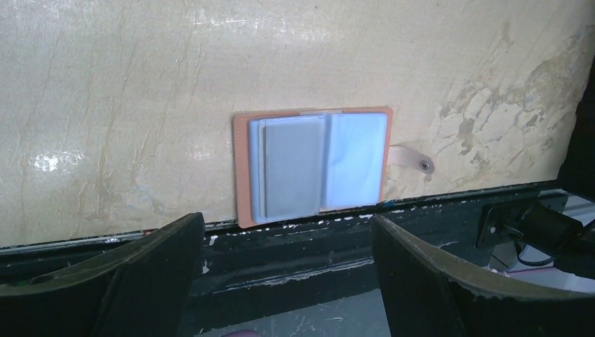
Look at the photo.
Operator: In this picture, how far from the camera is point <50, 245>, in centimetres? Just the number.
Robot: 22
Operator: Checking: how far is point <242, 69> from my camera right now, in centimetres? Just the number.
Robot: 23
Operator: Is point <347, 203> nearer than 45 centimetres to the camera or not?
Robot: yep
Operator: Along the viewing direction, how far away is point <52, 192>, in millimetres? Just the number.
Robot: 213
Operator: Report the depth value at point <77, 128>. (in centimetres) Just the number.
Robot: 21
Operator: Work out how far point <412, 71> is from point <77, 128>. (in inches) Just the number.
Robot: 11
